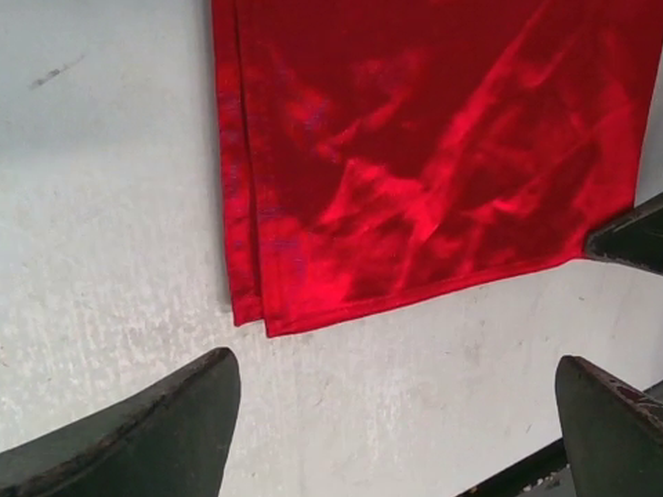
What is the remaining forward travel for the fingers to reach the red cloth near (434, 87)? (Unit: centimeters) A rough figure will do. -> 15 cm
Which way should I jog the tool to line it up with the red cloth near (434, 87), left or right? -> right
